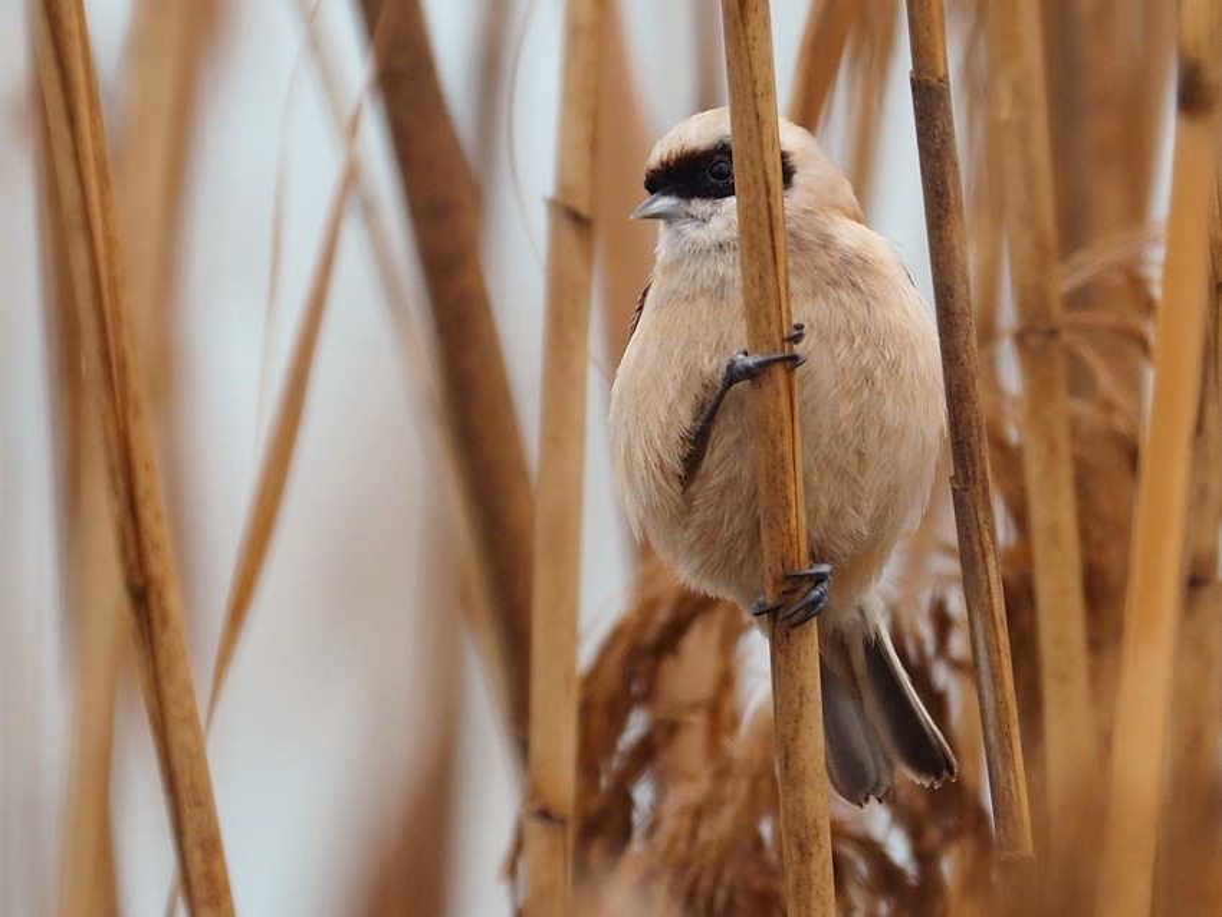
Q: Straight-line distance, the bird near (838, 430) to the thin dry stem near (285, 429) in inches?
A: Estimated: 3 inches.
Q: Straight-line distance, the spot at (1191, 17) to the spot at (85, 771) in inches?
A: Estimated: 7 inches.
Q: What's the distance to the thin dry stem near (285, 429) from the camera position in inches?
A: Its depth is about 12 inches.
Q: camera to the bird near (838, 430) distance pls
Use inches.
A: The bird near (838, 430) sits about 12 inches away.
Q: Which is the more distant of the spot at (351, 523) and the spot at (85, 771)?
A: The spot at (351, 523) is the farther one.
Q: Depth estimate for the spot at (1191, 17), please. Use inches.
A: Maybe 11 inches.
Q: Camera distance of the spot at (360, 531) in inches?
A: The spot at (360, 531) sits about 15 inches away.
